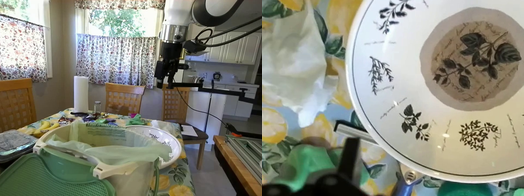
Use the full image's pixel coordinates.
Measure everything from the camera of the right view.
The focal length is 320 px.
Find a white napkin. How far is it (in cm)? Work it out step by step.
Pixel: (282, 60)
Edges: (265, 28), (308, 126)
Span in the image = sqrt((308 - 265)^2 + (126 - 28)^2) = 107 px
Actual span ≈ 16.2 cm
Distance from the camera = focal length * actual span / span in the image = 320 * 16.2 / 107 = 48.4 cm
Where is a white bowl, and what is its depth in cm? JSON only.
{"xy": [391, 62], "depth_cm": 46.2}
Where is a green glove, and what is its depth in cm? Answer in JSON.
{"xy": [307, 163], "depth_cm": 57.0}
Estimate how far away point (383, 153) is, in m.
0.565
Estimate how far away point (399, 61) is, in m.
0.463
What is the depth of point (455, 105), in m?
0.486
